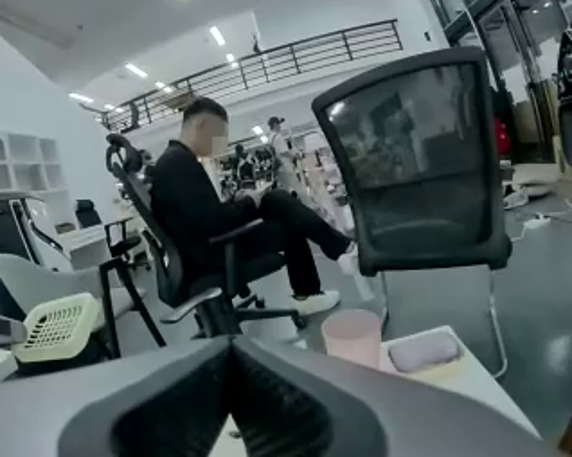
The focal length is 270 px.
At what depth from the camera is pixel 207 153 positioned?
3.674 feet

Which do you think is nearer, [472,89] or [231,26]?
[472,89]

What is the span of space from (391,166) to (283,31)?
6459 millimetres

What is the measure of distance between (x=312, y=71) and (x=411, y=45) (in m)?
2.279

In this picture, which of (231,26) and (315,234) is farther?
(231,26)

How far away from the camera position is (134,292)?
996mm

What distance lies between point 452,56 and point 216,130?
92.1 cm

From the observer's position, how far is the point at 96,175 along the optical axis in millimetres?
3279

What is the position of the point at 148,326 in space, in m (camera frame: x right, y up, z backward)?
(-0.582, -0.440, -1.054)

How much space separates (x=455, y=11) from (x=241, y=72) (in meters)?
4.609

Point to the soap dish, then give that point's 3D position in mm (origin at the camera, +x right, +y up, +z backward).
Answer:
(56,324), at (-283, -131, -262)

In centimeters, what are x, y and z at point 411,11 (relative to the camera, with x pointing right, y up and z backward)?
(276.3, 432.3, -451.3)

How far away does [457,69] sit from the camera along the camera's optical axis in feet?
1.843

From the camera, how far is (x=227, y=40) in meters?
5.702

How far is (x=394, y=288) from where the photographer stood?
156.3cm

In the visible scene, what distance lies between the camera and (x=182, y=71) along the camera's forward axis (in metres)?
5.989

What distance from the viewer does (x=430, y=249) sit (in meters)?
0.821

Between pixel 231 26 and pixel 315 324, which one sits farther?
pixel 231 26
